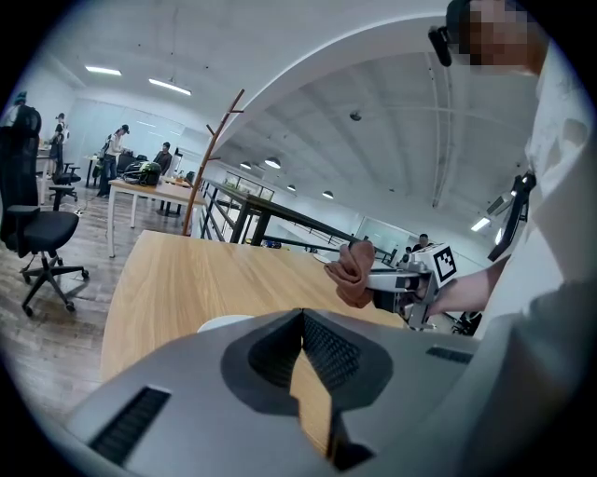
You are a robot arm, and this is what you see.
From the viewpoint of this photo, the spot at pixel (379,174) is 4.14 m away.
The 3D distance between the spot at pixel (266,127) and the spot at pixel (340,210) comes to 4.16 m.
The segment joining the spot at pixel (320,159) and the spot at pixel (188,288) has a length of 5.33 m.
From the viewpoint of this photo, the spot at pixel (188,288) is 0.28 m away.
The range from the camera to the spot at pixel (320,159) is 4.61 m.
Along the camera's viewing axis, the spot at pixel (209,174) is 4.80 m out.
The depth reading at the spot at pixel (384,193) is 4.80 m.
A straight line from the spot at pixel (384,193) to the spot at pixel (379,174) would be 0.99 m long.
